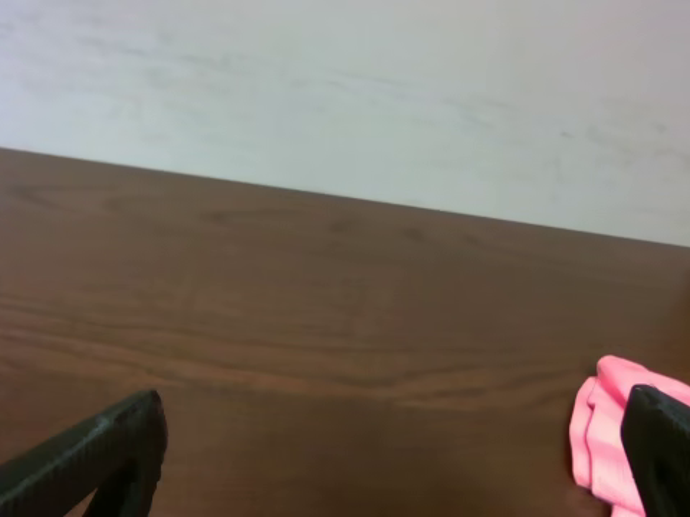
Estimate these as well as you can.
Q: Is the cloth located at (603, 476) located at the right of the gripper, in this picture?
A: Yep.
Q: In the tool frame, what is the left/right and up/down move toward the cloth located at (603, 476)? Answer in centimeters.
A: Right: 12.8cm and down: 16.6cm.
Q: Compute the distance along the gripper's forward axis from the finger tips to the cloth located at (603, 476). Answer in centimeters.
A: 12.9cm.
